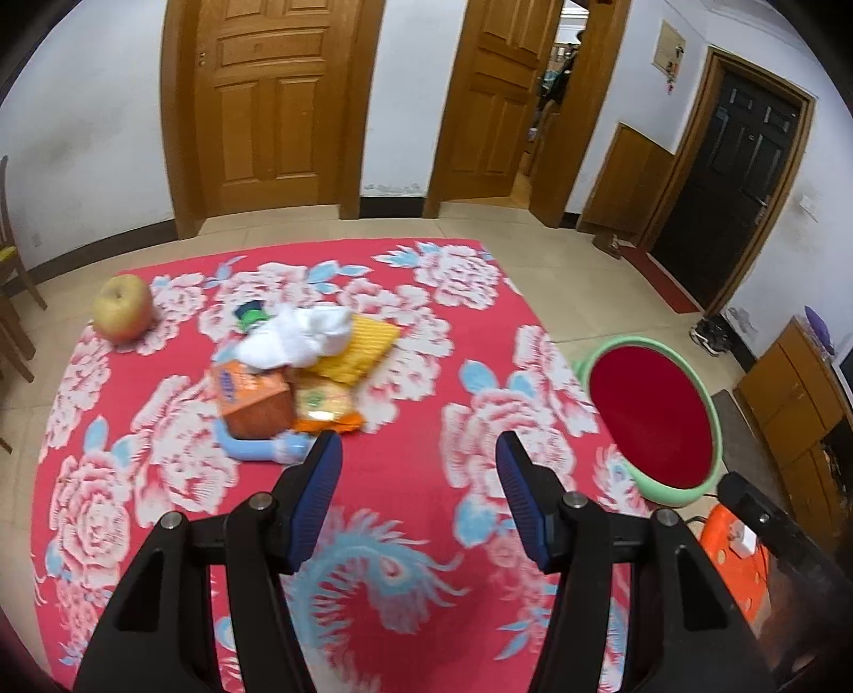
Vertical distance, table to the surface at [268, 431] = 18 mm
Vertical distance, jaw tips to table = 97 mm
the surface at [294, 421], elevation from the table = 17 mm
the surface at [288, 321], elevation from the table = 72 mm
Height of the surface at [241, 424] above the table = 31 mm
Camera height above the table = 216 mm
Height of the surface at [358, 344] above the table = 32 mm
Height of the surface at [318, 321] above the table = 80 mm
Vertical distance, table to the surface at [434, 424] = 0 mm
